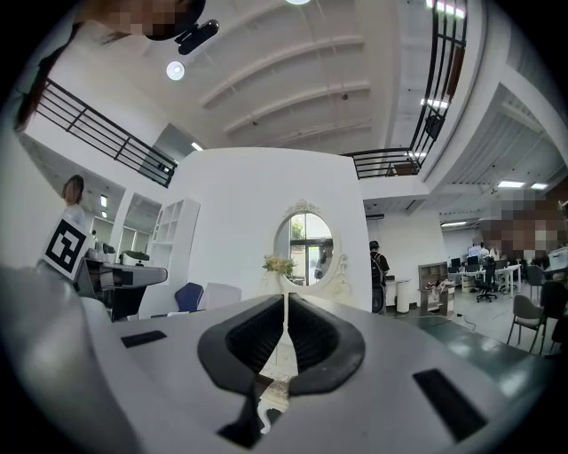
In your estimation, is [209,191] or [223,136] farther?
[223,136]

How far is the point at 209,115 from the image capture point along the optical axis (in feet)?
11.398

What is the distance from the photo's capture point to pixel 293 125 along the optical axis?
4.062 metres

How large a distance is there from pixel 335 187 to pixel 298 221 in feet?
1.316

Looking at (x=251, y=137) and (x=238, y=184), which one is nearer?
(x=238, y=184)

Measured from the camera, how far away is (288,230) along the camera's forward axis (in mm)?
1068

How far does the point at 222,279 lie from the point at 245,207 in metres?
0.753

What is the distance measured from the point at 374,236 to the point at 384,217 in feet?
1.936

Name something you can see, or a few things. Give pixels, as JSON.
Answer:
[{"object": "mirror", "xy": [303, 242]}]

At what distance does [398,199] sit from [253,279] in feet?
9.475

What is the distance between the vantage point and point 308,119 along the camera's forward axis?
3788mm

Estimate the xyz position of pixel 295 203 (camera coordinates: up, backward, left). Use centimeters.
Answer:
(20.7, -105.8, -9.5)

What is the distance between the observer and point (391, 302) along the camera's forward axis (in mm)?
2369

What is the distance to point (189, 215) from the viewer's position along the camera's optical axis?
1548mm

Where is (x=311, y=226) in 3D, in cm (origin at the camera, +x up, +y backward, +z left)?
(2.1, -100.4, -21.1)

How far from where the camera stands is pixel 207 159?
6.753ft

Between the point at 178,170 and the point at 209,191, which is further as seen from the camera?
the point at 178,170

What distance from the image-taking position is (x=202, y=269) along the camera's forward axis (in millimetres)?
1345
